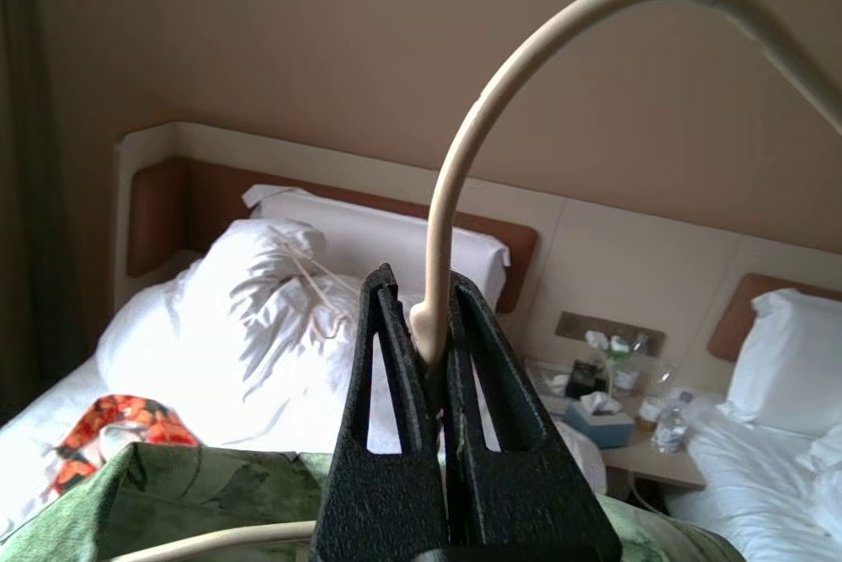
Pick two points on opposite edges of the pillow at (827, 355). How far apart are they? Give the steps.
True size ≈ 40.2 cm
Endpoints: (808, 434), (841, 303)
Apparent size = √((841 − 808)² + (434 − 303)²) = 135 px
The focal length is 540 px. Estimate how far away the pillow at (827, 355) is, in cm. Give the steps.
Depth = focal length × true size ÷ apparent size = 540 × 40.2 ÷ 135 = 160.8 cm
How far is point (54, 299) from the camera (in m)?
1.964
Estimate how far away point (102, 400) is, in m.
1.143
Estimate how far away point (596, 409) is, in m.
1.545
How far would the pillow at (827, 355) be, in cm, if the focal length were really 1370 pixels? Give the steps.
Depth = focal length × true size ÷ apparent size = 1370 × 40.2 ÷ 135 = 408.0 cm
